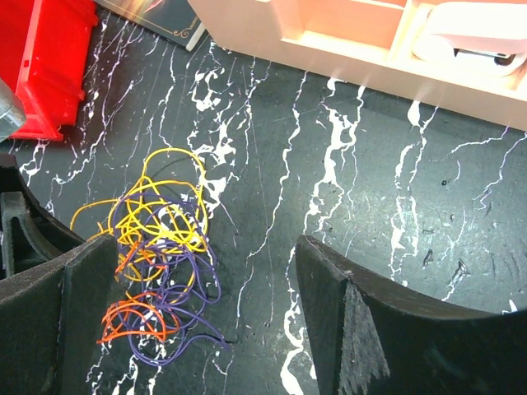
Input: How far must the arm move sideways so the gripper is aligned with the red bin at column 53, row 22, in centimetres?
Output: Left by 15.5 centimetres.
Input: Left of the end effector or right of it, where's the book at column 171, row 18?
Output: Left.
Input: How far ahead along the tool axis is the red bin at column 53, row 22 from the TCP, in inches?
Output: About 10.9 inches.
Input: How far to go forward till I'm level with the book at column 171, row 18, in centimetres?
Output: About 29.4 centimetres.
